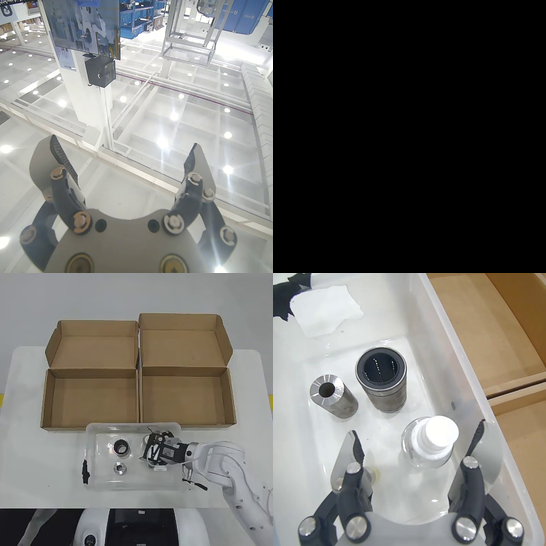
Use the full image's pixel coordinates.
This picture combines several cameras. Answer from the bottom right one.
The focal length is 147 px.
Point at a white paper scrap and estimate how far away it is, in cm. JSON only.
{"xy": [325, 310], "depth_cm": 16.1}
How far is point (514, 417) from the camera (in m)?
0.213
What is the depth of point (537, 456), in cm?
20.2
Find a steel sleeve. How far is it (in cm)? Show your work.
Pixel: (333, 397)
Edges: (326, 410), (343, 383)
Span in the image = √((343 - 326)² + (410 - 383)²) = 32 px
Physical span ≈ 3.6 cm
Depth = focal length · physical span / span in the image = 147 · 3.6 / 32 = 16.5 cm
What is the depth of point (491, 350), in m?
0.237
